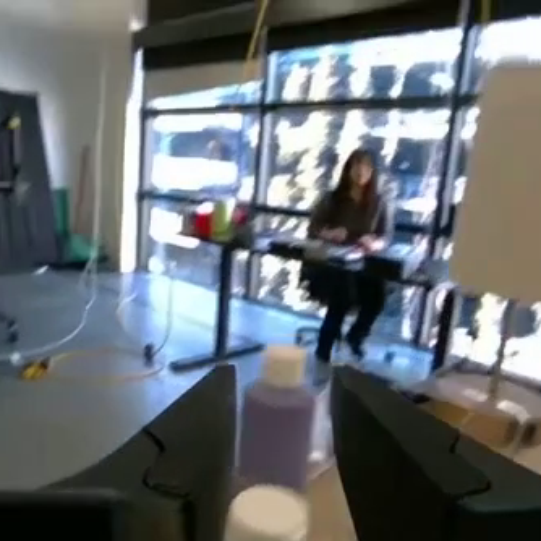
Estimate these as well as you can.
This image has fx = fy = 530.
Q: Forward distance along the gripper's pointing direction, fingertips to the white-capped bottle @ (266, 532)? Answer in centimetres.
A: roughly 4.1 centimetres
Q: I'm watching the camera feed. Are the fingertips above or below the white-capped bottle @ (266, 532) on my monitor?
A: above
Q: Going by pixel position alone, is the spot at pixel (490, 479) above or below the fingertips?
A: below
